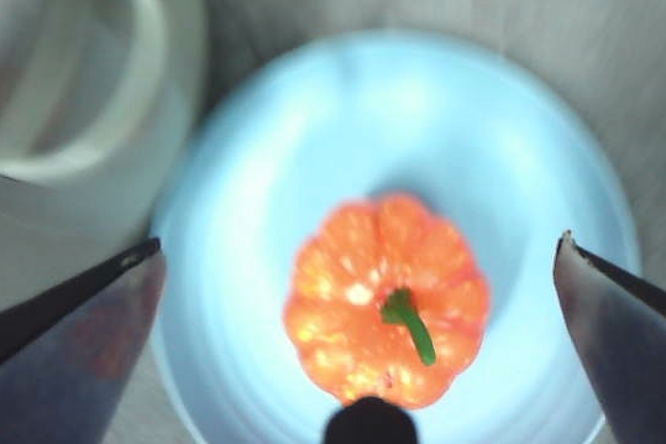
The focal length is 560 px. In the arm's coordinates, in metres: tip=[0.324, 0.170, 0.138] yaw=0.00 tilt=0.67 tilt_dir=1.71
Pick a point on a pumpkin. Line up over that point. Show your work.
Pumpkin: at (384, 303)
Where the gripper would land: (379, 272)
Error right in the image ≈ 0.002 m
Error up in the image ≈ -0.010 m
Image right, in the arm's axes = (cos(yaw), sin(yaw)) = (cos(0.00), sin(0.00)) = (1.000, 0.000)
Image up, in the arm's axes = (-sin(yaw), cos(yaw)) = (0.000, 1.000)
Move = error right * image right + error up * image up = 0.002 * (1.000, 0.000) + (-0.010) * (0.000, 1.000) = (0.002, -0.010) m
Target = tip + move = (0.324, 0.170) + (0.002, -0.010) = (0.326, 0.160) m
Length of the move = sqrt(0.002^2 + (-0.010)^2) = 0.010 m
Lined up to begin with (within 0.02 m)? 0.010 < 0.02, so yes
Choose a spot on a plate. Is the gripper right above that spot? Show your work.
Plate: at (389, 123)
Where the gripper would land: (379, 272)
Error right in the image ≈ 0.001 m
Error up in the image ≈ 0.073 m
Image right, in the arm's axes = (cos(yaw), sin(yaw)) = (cos(0.00), sin(0.00)) = (1.000, 0.000)
Image up, in the arm's axes = (-sin(yaw), cos(yaw)) = (0.000, 1.000)
Move = error right * image right + error up * image up = 0.001 * (1.000, 0.000) + 0.073 * (0.000, 1.000) = (0.001, 0.073) m
Target = tip + move = (0.324, 0.170) + (0.001, 0.073) = (0.325, 0.243) m
Length of the move = sqrt(0.001^2 + 0.073^2) = 0.073 m
Lined up (within 0.02 m)? 0.073 >= 0.02, so no
